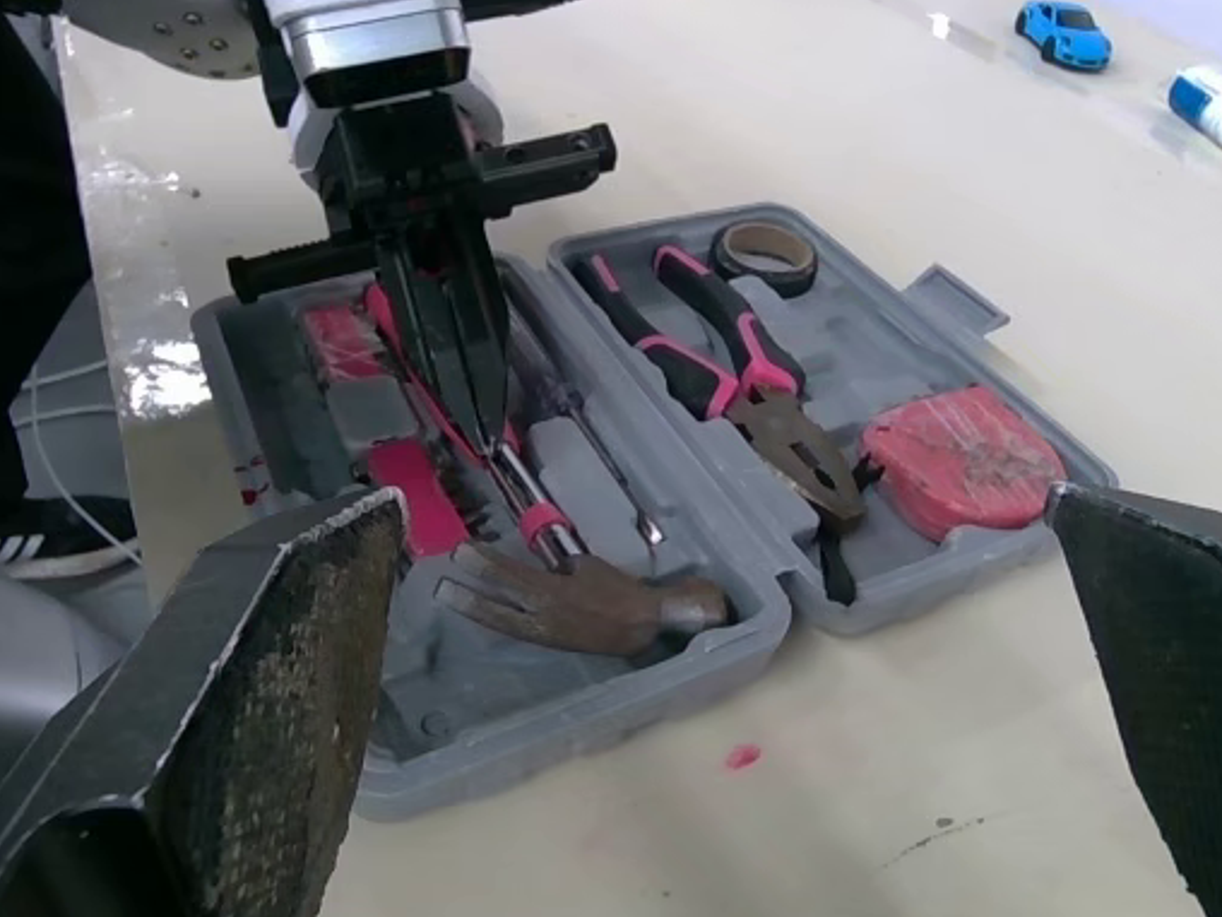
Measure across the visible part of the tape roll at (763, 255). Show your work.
True size: about 4.1 cm
Edge pixels: (716, 240), (817, 272)
Size in pixels = sqrt((817 - 716)^2 + (272 - 240)^2) = 106 px
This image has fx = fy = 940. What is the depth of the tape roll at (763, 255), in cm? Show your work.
Distance from the camera = focal length * true size / size in pixels = 940 * 4.1 / 106 = 36.4 cm
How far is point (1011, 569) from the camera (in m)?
0.276
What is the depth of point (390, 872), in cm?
20.0
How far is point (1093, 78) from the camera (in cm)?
60.0
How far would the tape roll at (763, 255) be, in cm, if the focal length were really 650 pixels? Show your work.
Distance from the camera = focal length * true size / size in pixels = 650 * 4.1 / 106 = 25.1 cm
